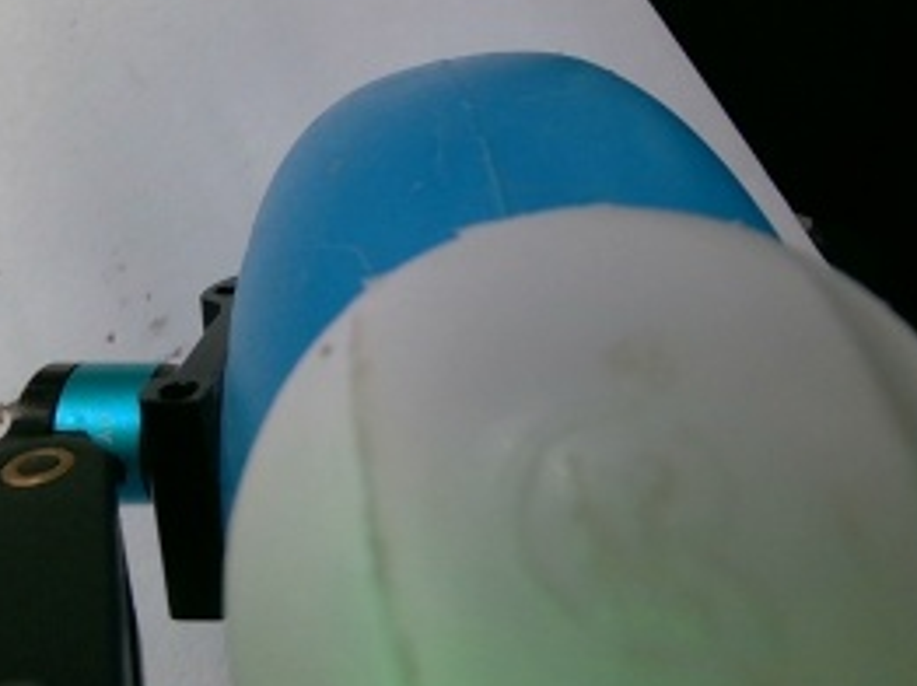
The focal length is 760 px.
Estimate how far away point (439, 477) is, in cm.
6.6
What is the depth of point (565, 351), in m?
0.071
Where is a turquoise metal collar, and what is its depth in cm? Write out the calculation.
Location: (96, 414)
Edge pixels: (52, 426), (139, 433)
Size in the image = sqrt((139 - 52)^2 + (433 - 426)^2) = 87 px
Real size ≈ 1.2 cm
Distance from the camera = focal length * real size / size in the image = 760 * 1.2 / 87 = 10.5 cm
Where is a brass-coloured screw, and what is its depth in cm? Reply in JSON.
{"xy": [40, 467], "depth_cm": 8.7}
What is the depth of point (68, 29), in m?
0.256
